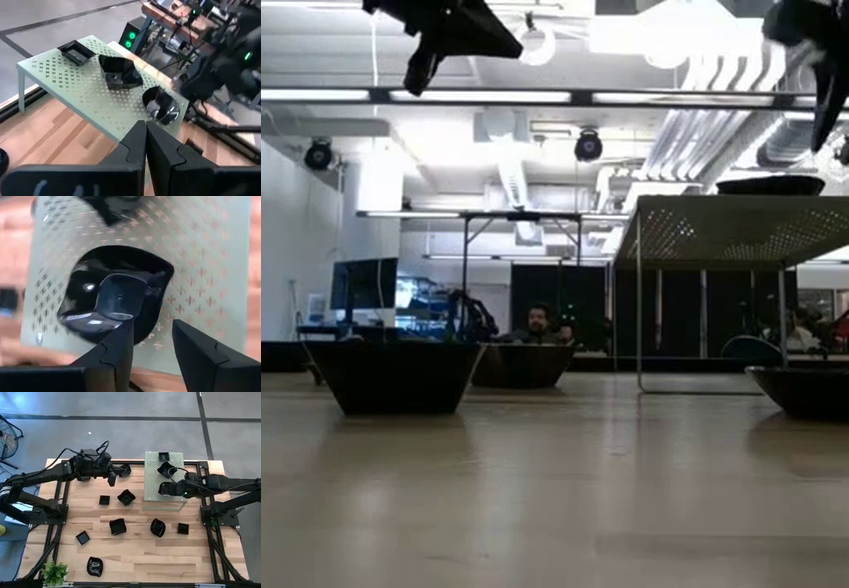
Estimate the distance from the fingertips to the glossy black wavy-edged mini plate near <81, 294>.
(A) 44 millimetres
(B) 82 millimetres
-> B
